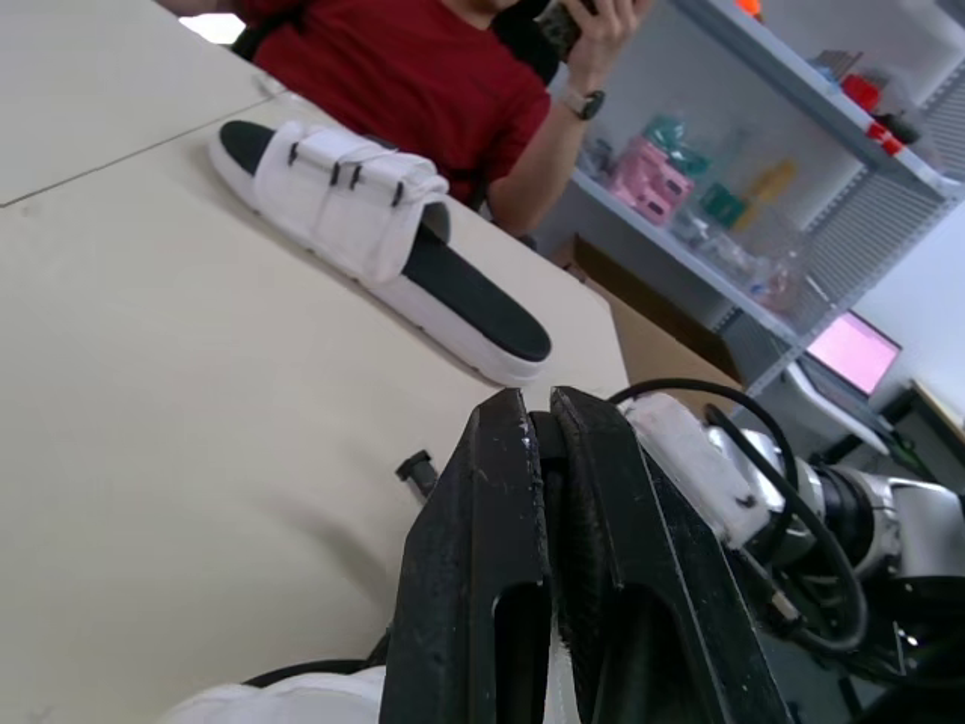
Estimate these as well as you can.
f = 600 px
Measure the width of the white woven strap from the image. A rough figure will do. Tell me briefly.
Roughly 101 mm.
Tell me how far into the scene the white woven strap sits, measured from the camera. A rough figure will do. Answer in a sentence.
The depth is 355 mm.
